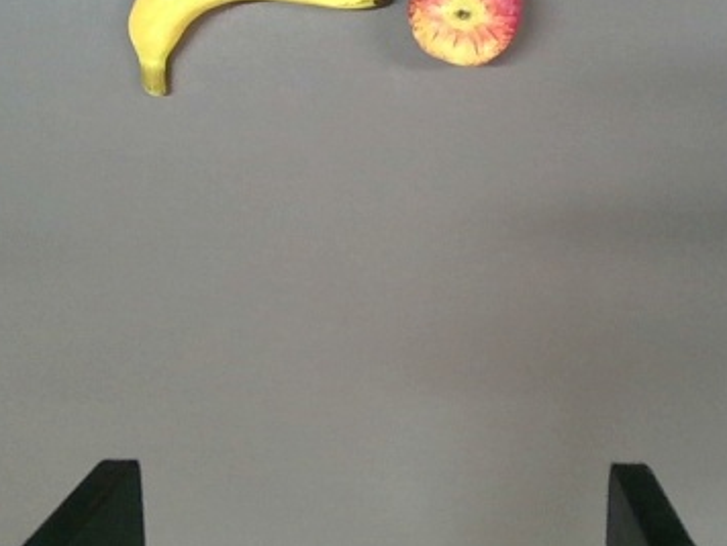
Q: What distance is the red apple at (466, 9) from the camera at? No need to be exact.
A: 49 centimeters
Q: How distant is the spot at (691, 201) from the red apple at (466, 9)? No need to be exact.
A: 23 centimeters
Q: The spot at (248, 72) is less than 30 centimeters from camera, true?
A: no
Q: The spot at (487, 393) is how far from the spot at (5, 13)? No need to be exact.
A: 47 centimeters
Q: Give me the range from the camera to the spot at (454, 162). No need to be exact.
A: 59 centimeters
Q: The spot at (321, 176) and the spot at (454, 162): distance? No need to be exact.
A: 10 centimeters
